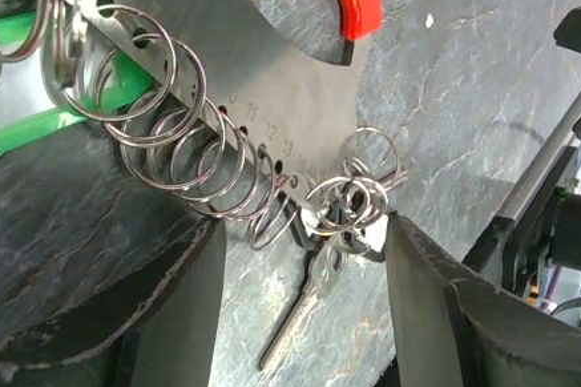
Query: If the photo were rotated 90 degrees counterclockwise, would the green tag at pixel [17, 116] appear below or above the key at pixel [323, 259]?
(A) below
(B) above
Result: A
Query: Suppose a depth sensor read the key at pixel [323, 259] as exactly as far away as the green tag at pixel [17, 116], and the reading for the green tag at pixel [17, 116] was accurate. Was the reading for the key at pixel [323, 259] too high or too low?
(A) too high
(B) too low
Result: B
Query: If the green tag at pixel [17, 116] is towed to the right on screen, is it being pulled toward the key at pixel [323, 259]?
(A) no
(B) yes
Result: B
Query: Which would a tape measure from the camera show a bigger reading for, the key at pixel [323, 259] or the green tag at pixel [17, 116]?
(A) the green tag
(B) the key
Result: B
